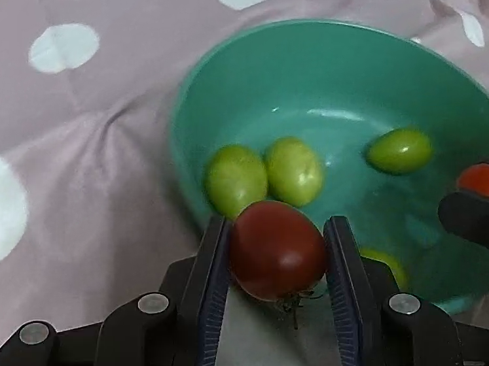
Query: Assuming x increases rightward, does the bowl at [334, 85] have a larger x-coordinate than the image's centre pixel?
Result: yes
Query: With x increasing rightward, is the step dx from the image centre to the bowl at [334, 85] positive?
Result: yes
Query: If you traced a finger across the picture starting from its right side, would it hit the red tomato at [276, 248] after the dark tomato at [487, 180]?
Result: yes
Query: If the dark tomato at [487, 180] tows the red tomato at [276, 248] behind it, which way is the pair heading in the image, right or left?
Result: right
